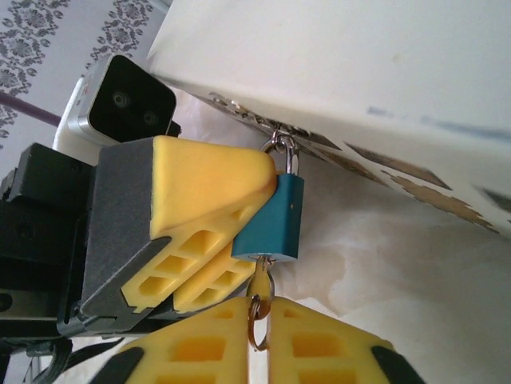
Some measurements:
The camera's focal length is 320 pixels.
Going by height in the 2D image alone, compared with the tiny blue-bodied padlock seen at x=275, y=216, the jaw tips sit lower.
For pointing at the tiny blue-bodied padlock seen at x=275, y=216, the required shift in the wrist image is up.
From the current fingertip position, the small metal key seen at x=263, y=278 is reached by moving 0.2 centimetres to the right, 0.6 centimetres up and 0.9 centimetres forward.
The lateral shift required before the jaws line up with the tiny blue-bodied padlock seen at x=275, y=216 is 0.5 centimetres to the right.
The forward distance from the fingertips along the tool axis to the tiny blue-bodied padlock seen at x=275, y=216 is 1.2 centimetres.
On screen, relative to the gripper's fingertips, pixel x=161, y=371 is lower.
